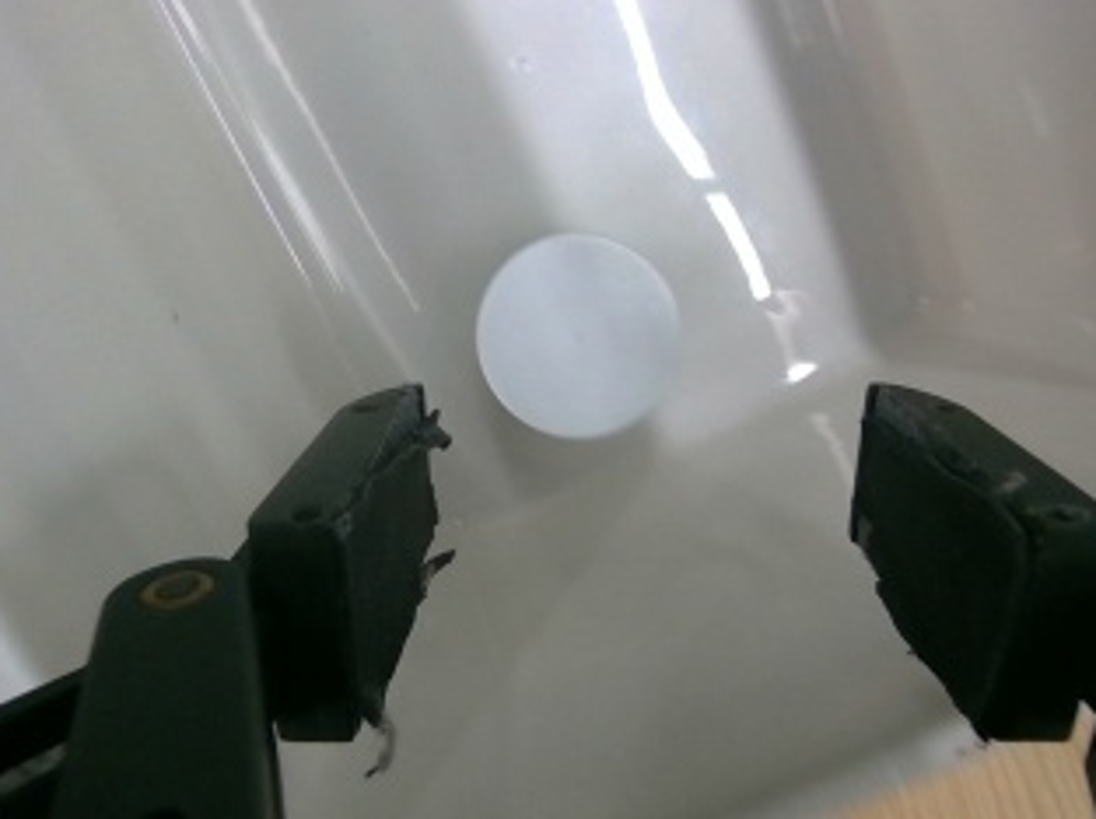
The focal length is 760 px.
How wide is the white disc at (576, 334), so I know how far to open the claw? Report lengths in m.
approximately 0.038 meters
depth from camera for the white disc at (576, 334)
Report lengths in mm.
approximately 146 millimeters
